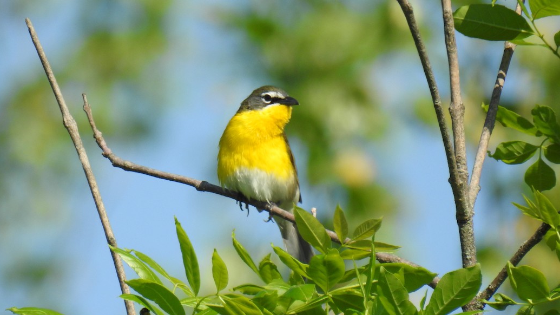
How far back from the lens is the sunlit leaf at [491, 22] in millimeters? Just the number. 897
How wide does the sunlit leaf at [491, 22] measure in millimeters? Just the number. 30
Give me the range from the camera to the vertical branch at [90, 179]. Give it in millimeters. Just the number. 901
